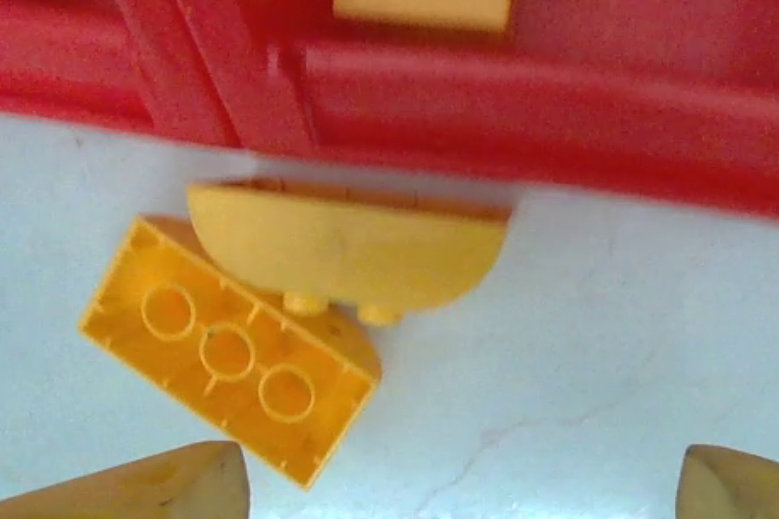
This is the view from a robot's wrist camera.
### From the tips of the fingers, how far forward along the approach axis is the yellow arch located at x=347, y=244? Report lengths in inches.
Approximately 1.8 in.

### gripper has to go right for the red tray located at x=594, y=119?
Yes.

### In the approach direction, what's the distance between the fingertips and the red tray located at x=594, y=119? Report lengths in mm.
Approximately 37 mm.

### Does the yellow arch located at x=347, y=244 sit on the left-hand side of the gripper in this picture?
Yes.

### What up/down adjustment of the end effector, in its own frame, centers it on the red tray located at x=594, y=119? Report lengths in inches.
1.6 in up.

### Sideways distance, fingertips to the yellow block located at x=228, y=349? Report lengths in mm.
52 mm left.

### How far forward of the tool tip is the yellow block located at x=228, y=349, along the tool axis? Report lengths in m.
Approximately 0.051 m.

